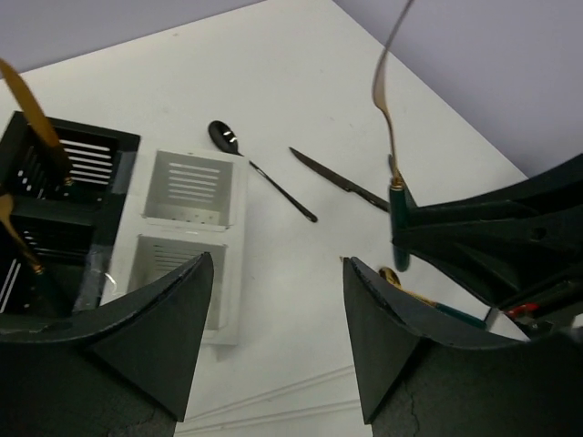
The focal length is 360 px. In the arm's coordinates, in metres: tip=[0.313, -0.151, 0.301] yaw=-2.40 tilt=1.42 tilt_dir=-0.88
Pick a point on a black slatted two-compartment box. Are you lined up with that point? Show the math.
Black slatted two-compartment box: at (69, 232)
Spot straight below the gripper: (223, 340)
Gap right in the picture: about -0.138 m
Gap up in the picture: about 0.082 m
Picture right, in the arm's axes = (cos(yaw), sin(yaw)) = (cos(-2.40), sin(-2.40)) = (-0.737, -0.675)
Picture up, in the arm's axes = (-sin(yaw), cos(yaw)) = (0.675, -0.737)
Move = gap right * picture right + gap up * picture up = -0.138 * (-0.737, -0.675) + 0.082 * (0.675, -0.737) = (0.157, 0.033) m
New position = tip + move = (0.313, -0.151) + (0.157, 0.033) = (0.470, -0.118) m
Length of the move = sqrt(0.157^2 + 0.033^2) = 0.160 m
Lined up (within 0.02 m)? 0.160 >= 0.02, so no
